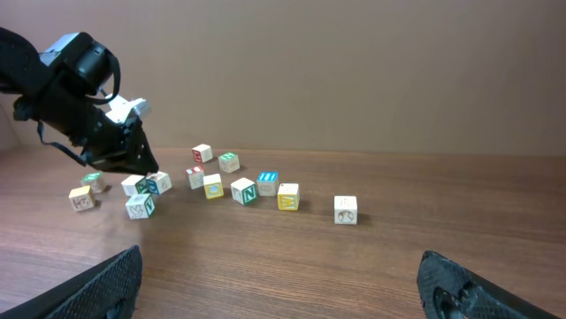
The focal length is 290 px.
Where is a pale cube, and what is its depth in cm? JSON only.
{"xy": [345, 202], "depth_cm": 39.8}
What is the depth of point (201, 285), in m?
0.325
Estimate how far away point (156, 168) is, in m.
0.503
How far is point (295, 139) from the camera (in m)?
0.651
